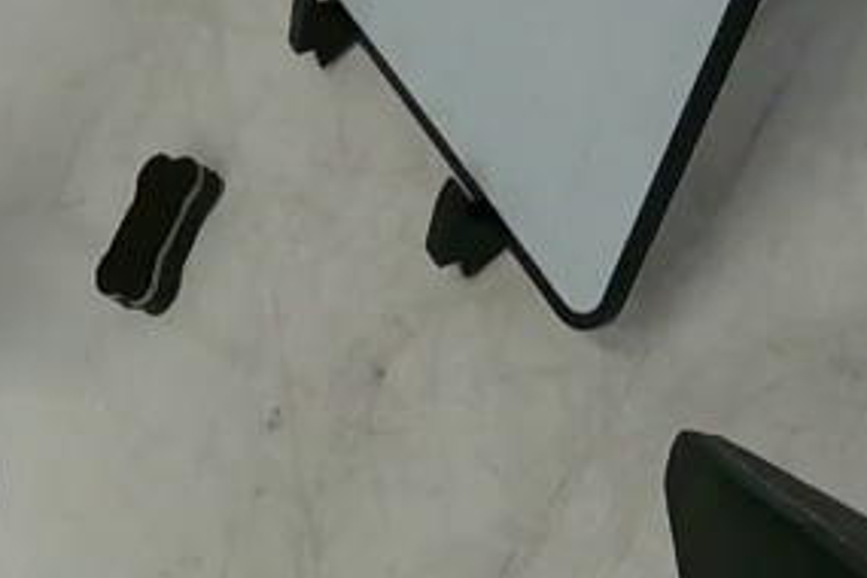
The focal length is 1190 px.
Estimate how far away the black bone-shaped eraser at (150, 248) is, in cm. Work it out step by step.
Physical size ≈ 7.1 cm
Edges: (126, 305), (190, 161)
Size in the image = √((190 − 126)² + (305 − 161)²) = 158 px
Distance from the camera = focal length × physical size / size in the image = 1190 × 7.1 / 158 = 53.5 cm
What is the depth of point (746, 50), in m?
0.398
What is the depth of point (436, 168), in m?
0.466
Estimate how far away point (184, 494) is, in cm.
47.8
